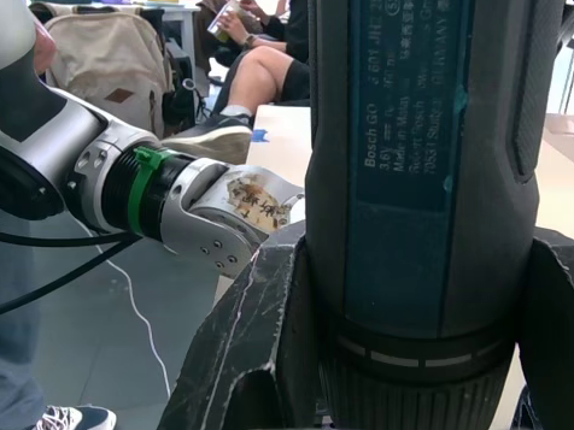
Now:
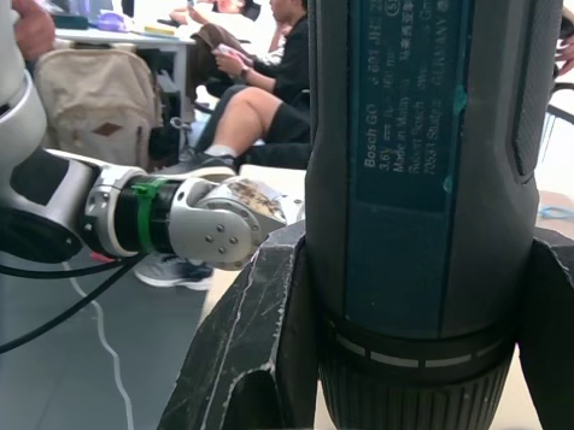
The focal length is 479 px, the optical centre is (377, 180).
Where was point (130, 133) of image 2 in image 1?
[143, 98]
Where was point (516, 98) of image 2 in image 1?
on the gripper
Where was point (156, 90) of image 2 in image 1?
[165, 54]
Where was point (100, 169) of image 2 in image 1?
moved
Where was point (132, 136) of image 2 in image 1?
[145, 102]
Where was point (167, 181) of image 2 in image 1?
moved
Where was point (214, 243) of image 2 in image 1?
moved
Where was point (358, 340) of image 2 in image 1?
on the gripper
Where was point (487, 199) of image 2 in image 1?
on the gripper
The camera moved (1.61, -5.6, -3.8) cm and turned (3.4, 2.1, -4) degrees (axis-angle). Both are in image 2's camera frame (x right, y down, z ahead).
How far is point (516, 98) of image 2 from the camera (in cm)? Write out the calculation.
In image 1: it moves with the camera, so can't triangulate
Depth ≈ 6.2 cm
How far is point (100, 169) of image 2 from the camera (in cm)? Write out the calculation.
In image 1: it moved, so can't triangulate
Depth ≈ 34.1 cm
